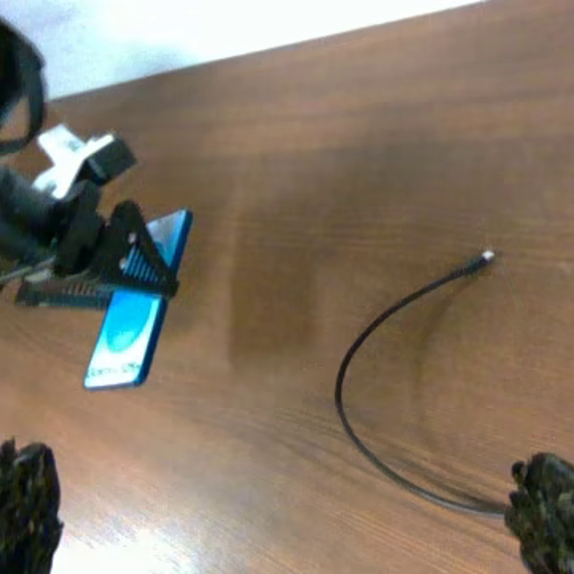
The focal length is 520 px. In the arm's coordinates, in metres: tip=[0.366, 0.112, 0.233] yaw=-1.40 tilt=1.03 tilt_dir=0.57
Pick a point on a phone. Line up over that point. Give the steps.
Phone: at (134, 316)
Going straight down, the gripper lands at: (538, 527)
Error right in the picture ~ -0.255 m
Error up in the picture ~ 0.152 m
Picture right, in the arm's axes = (cos(yaw), sin(yaw)) = (cos(-1.40), sin(-1.40)) = (0.170, -0.985)
Picture up, in the arm's axes = (-sin(yaw), cos(yaw)) = (0.985, 0.170)
Move = error right * picture right + error up * picture up = -0.255 * (0.170, -0.985) + 0.152 * (0.985, 0.170) = (0.106, 0.277) m
Goal = tip + move = (0.366, 0.112) + (0.106, 0.277) = (0.472, 0.389) m
Distance to move = sqrt(0.106**2 + 0.277**2) = 0.297 m
Lined up before moving (within 0.02 m)? 0.297 >= 0.02, so no
